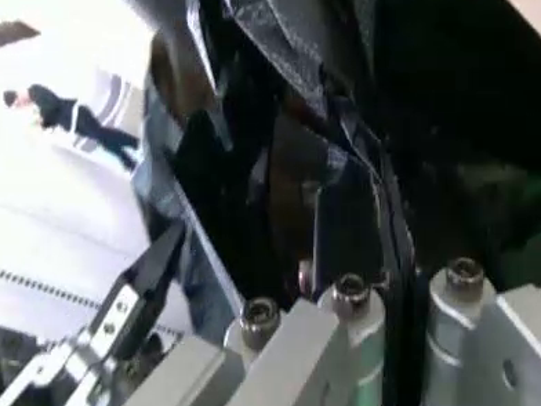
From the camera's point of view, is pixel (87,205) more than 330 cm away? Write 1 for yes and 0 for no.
0
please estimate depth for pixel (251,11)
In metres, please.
0.126 m
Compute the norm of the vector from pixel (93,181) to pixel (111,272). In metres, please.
0.205 m
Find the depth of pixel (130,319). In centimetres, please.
25.3 cm
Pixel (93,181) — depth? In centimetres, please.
136.6 cm
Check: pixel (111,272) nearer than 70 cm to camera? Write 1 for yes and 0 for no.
0
